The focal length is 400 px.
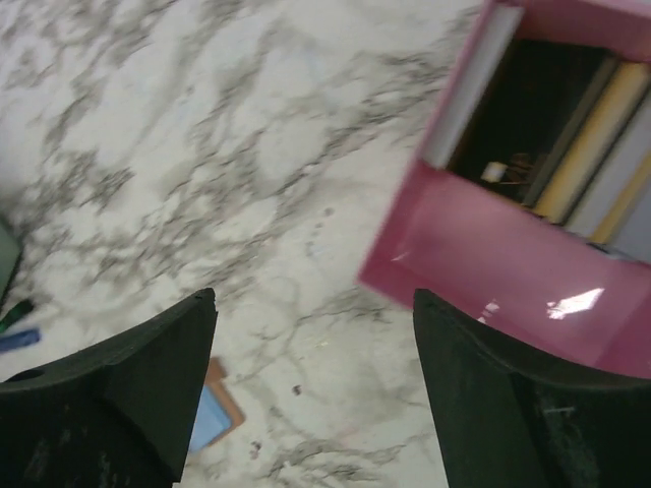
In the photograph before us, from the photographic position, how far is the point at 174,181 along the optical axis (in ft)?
1.194

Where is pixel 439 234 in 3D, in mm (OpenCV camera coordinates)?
(76, -9, 271)

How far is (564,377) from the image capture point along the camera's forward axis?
0.221 ft

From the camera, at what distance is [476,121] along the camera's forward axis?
0.766 feet

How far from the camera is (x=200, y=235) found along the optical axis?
36.0 cm

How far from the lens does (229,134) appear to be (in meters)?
0.333

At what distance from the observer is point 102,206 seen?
408 mm

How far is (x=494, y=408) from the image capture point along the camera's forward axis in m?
0.076

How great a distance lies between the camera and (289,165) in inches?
12.38

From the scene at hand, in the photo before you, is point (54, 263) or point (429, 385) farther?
point (54, 263)

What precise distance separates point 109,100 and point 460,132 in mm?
342

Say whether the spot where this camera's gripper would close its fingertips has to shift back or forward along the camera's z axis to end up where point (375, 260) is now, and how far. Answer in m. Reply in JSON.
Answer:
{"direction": "forward", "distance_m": 0.090}

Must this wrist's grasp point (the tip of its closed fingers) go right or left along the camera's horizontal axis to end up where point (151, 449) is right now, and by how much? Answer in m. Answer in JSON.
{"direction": "left", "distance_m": 0.037}

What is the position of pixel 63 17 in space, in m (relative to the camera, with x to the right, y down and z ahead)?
(-0.264, -0.229, 0.393)

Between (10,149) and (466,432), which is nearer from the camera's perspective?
(466,432)

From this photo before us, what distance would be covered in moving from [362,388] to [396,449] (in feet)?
0.178

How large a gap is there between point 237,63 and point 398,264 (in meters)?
0.206

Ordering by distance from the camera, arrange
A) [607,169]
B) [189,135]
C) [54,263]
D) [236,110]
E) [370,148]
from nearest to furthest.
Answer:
[607,169], [370,148], [236,110], [189,135], [54,263]

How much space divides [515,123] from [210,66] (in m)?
0.245

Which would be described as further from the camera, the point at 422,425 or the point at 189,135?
the point at 189,135

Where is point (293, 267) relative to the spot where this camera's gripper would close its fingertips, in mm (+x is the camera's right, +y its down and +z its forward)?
(-23, -2, 177)

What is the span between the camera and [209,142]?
0.343 m

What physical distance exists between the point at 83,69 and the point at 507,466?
0.474 metres

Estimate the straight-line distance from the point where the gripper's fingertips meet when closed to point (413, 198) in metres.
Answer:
0.131

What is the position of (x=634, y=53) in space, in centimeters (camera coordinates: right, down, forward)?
(14.7, -9.3, 19.0)

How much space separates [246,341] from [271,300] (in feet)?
0.160

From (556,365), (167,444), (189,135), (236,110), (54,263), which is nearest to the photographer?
(556,365)
